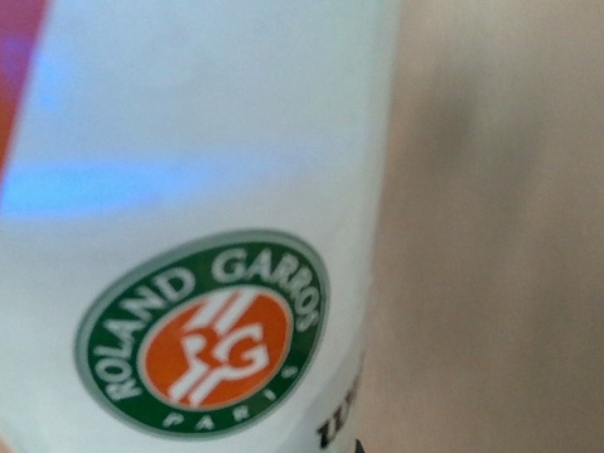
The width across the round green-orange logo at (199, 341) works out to 3.5 cm.
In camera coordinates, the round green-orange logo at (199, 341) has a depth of 6.3 cm.
